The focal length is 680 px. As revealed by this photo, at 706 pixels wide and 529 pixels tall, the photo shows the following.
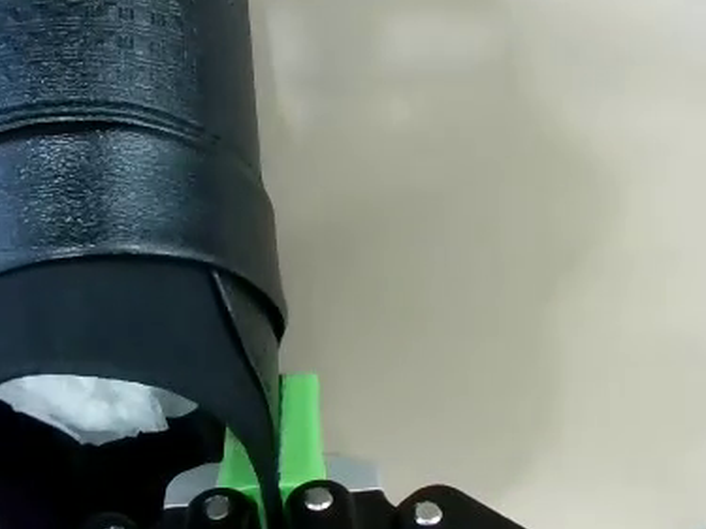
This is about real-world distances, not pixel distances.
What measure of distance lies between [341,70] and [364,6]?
18mm

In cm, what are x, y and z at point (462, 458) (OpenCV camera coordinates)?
(3.8, 6.5, 22.4)

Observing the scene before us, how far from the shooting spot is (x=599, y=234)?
0.202 m

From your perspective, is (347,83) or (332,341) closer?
(347,83)

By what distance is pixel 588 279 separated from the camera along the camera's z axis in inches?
8.14

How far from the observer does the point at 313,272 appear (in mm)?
194

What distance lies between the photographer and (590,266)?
8.08 inches

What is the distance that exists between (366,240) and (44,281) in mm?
111

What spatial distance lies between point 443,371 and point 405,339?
0.057ft

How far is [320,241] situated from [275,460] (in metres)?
0.087

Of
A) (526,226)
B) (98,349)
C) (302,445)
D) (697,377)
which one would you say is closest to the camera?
(98,349)

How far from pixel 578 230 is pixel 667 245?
0.034 metres

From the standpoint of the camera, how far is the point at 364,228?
0.192 m

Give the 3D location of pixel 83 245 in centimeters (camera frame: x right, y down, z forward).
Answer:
(-4.0, -0.3, 9.7)

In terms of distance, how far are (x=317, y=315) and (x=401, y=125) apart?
60 mm

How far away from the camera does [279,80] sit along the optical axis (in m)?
0.175

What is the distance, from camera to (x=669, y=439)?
236 millimetres

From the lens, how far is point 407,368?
0.686 feet

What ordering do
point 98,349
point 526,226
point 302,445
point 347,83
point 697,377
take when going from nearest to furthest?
1. point 98,349
2. point 302,445
3. point 347,83
4. point 526,226
5. point 697,377

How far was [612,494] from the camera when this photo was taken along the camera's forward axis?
0.790 feet

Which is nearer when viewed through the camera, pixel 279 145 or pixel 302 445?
pixel 302 445

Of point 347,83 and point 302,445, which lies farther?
point 347,83

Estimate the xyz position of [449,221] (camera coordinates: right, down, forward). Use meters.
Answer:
(0.028, -0.012, 0.194)
